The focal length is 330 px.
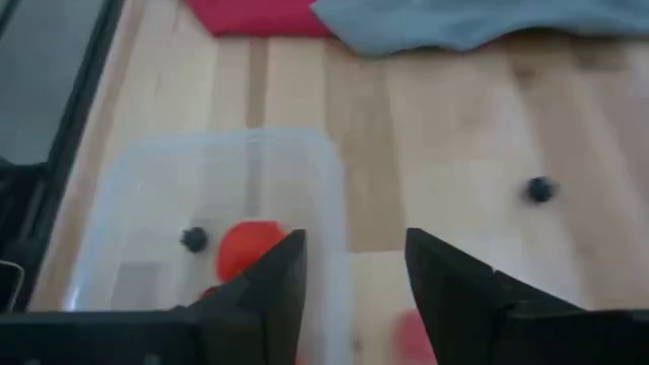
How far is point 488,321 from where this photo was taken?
0.062 metres

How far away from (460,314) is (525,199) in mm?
153

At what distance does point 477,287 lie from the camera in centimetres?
6.6

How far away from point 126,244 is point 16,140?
14.1cm

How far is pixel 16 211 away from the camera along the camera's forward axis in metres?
0.207

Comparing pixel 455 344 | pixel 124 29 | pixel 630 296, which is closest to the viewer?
pixel 455 344

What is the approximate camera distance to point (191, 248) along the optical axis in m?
0.194

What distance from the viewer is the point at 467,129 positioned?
217mm

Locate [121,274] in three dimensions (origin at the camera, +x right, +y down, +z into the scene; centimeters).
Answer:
(-12.5, 5.5, 20.0)

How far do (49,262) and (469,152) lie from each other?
0.910ft

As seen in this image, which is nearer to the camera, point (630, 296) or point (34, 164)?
point (630, 296)

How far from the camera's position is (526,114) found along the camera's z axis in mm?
217

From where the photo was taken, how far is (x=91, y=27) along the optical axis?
300 mm

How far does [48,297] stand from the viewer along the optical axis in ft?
0.652

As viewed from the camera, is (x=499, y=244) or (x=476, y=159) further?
(x=476, y=159)

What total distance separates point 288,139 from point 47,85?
0.762ft

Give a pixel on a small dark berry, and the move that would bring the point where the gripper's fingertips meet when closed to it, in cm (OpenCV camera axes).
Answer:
[541, 189], offset (11.3, -1.6, 7.9)

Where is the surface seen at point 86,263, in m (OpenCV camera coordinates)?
(-0.146, 0.048, 0.199)
